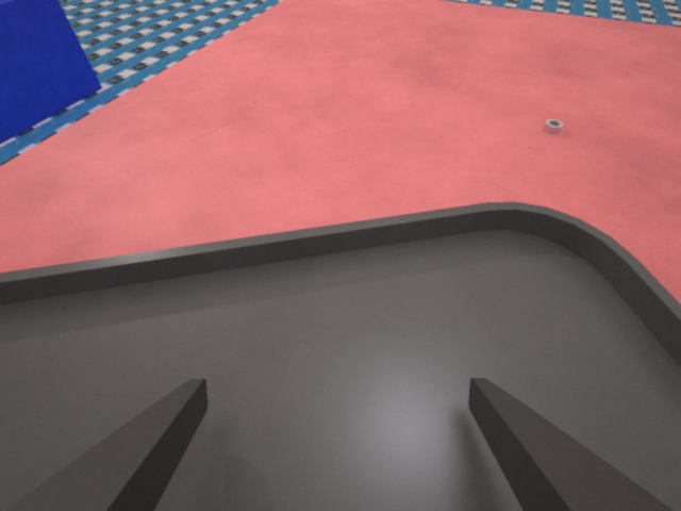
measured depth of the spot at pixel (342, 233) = 15.6 centimetres.
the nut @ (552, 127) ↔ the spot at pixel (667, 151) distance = 6.7 centimetres.
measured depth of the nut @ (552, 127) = 22.9 centimetres.
